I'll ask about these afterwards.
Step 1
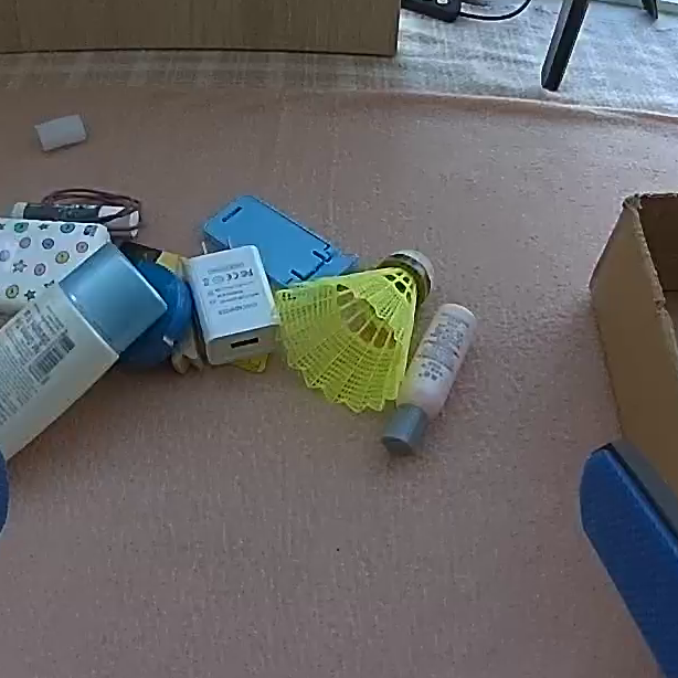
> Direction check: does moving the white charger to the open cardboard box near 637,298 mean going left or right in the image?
right
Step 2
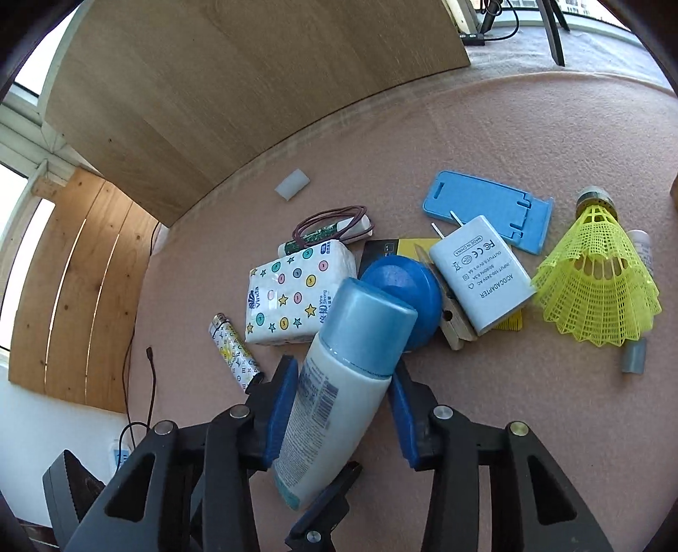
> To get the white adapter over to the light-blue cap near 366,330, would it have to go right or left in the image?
left
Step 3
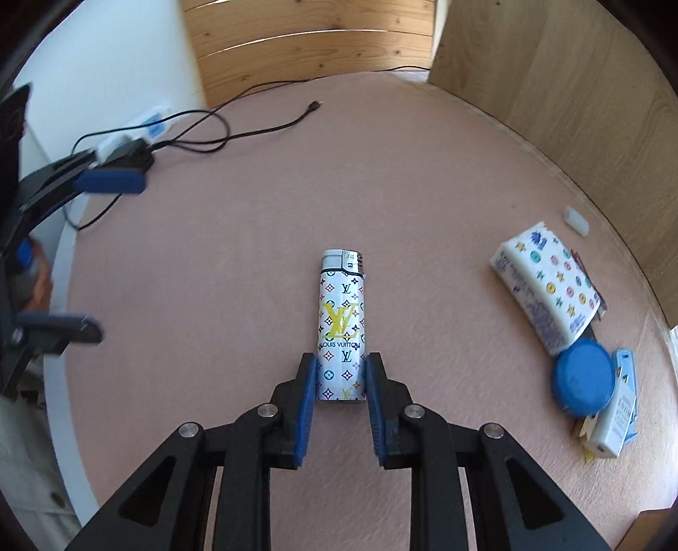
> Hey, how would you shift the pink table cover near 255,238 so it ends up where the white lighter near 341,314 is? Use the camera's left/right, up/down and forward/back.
5.9 centimetres right / 4.8 centimetres down / 4.6 centimetres back
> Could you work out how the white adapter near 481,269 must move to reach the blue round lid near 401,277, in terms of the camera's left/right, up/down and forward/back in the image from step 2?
3.5 centimetres left / 0.3 centimetres down / 1.2 centimetres forward
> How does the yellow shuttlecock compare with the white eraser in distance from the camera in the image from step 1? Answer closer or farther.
closer
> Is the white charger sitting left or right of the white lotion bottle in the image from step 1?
right
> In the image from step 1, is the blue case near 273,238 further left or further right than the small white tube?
left
